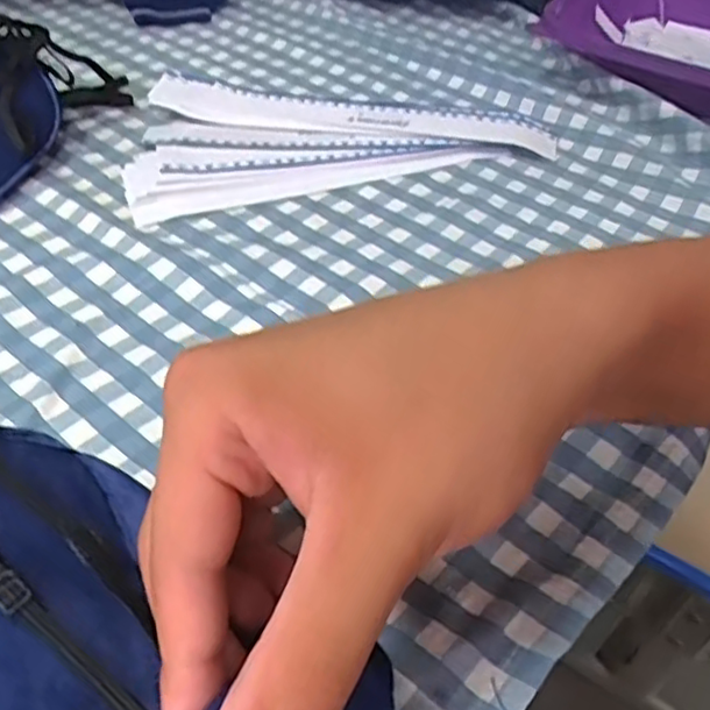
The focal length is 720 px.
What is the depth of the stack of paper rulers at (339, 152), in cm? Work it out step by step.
Endpoints: (128, 204), (548, 132)
Physical size ≈ 25.1 cm
Size in the image = √((548 − 128)² + (204 − 132)²) = 426 px
Distance = focal length × physical size / size in the image = 720 × 25.1 / 426 = 42.4 cm
